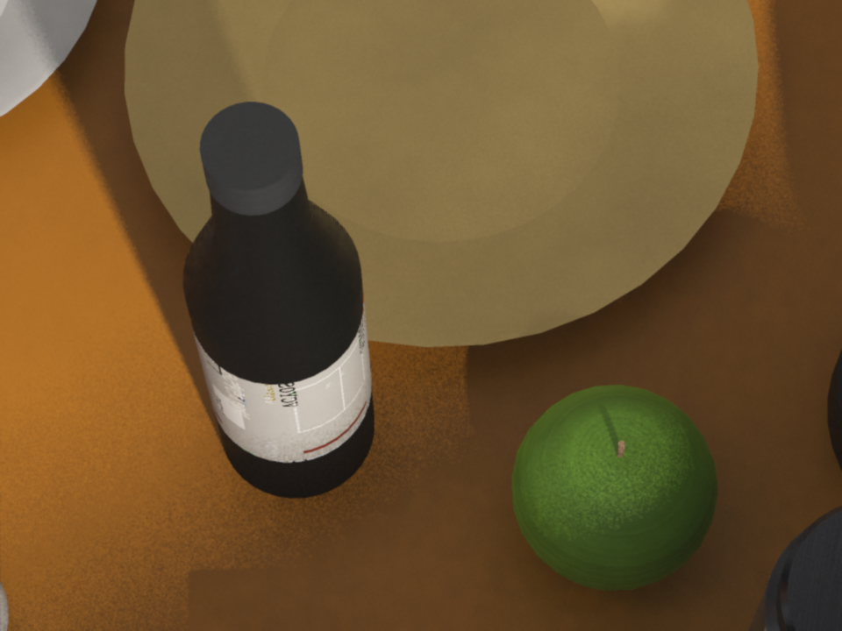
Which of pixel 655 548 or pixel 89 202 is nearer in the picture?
pixel 655 548

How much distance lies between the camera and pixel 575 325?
93.8 cm

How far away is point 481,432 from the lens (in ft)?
3.019

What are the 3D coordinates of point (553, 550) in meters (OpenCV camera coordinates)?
(0.048, 0.085, 0.853)

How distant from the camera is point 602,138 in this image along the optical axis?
0.967m

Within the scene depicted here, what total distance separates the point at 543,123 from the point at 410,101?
0.055 meters

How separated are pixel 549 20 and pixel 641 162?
7.8cm

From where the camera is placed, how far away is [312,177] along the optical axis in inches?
37.88

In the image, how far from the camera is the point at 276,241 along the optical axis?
740 mm

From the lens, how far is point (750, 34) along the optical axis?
0.963 m

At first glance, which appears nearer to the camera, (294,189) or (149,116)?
(294,189)

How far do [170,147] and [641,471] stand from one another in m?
0.243

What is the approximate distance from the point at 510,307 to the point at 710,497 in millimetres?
118

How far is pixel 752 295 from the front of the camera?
94.2cm

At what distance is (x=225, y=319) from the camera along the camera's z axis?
77.6 centimetres

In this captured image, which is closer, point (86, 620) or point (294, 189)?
point (294, 189)

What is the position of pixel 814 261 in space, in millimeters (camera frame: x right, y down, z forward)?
(157, -22, 948)
